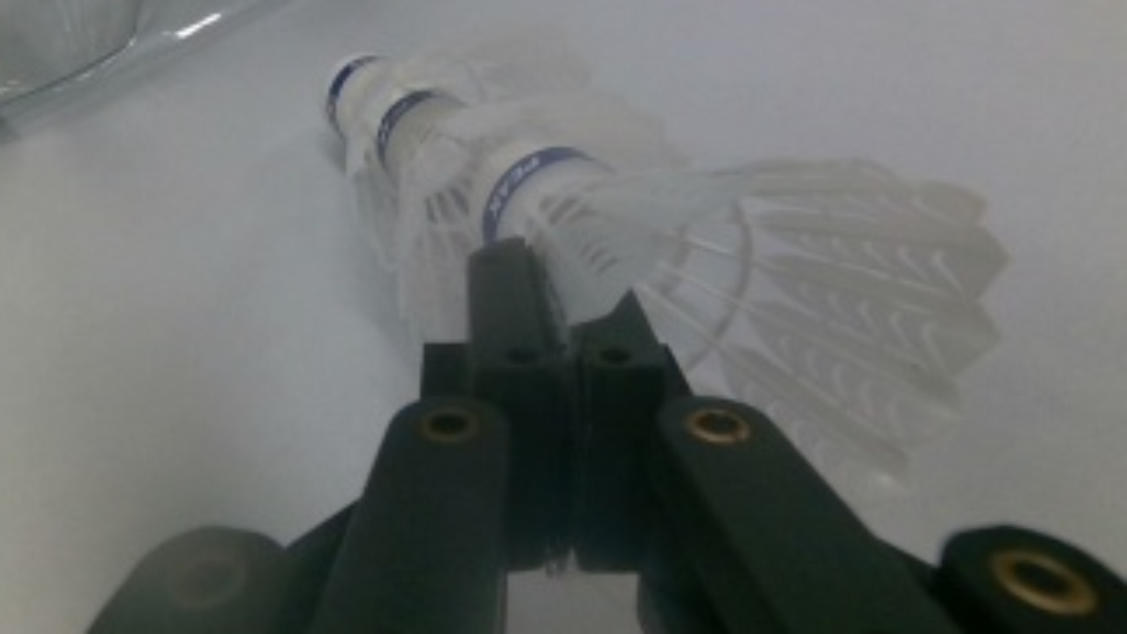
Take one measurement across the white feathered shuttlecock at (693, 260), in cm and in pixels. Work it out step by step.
Real size: about 14.1 cm
Edge pixels: (348, 140), (973, 357)
Apparent size = sqrt((973 - 348)^2 + (357 - 140)^2) = 662 px
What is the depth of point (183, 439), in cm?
16.7
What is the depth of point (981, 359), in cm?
14.3
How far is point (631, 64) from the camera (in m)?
0.225
